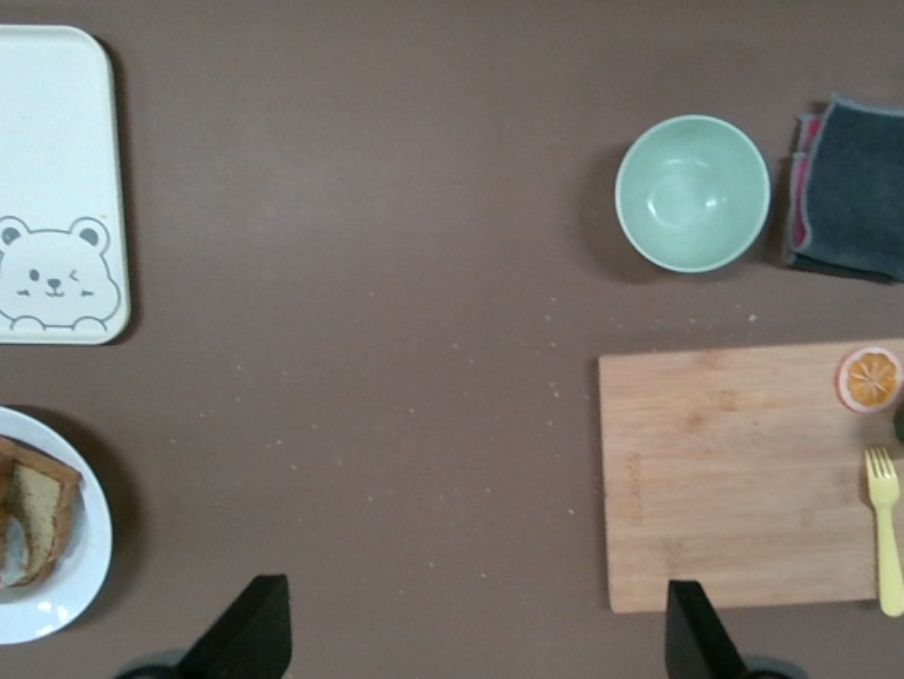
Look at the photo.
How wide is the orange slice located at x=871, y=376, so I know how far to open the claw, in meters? 0.056 meters
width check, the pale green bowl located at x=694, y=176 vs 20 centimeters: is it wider No
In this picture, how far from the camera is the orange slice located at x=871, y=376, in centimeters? 54.9 centimeters
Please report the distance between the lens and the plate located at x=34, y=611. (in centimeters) 59.2 centimeters
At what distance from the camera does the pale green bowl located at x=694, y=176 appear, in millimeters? 530 millimeters
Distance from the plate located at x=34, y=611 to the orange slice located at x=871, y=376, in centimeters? 78.8 centimeters
